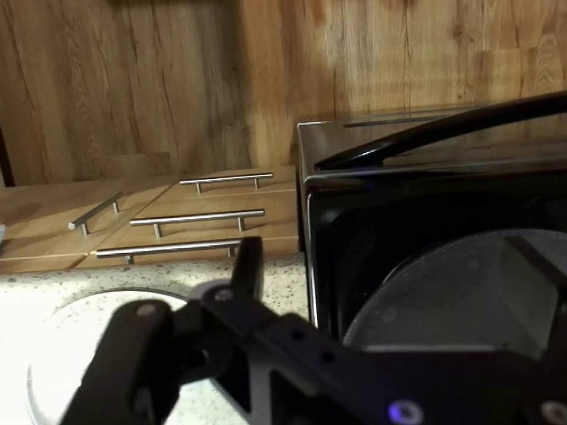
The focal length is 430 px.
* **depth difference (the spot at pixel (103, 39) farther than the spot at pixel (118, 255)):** 63.7 cm
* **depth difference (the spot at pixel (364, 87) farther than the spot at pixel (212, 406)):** 68.3 cm
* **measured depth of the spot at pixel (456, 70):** 116.9 cm
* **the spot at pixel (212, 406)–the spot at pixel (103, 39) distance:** 104.7 cm
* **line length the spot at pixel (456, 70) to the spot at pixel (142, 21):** 85.5 cm
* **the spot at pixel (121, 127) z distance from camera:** 124.1 cm
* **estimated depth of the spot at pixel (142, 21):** 116.7 cm
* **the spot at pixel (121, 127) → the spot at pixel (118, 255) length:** 79.5 cm
